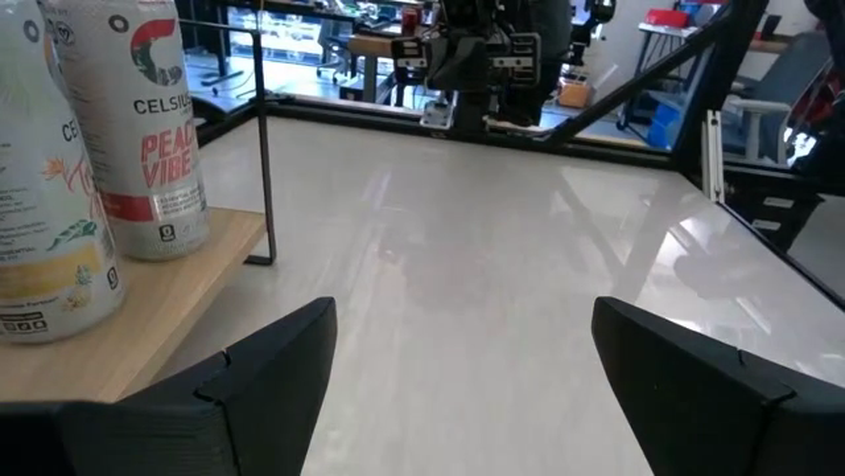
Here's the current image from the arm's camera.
Is the white can located at (119, 37) on the left or right of the gripper as seen in the photo? left
Approach-axis distance from fingertips to the white can located at (119, 37), please. Measure in cm. Digits only. 12.9
How far is the white can located at (119, 37) from the tool's pointing line, up or down, in the wrist camera image? Measure in cm. up 7.8
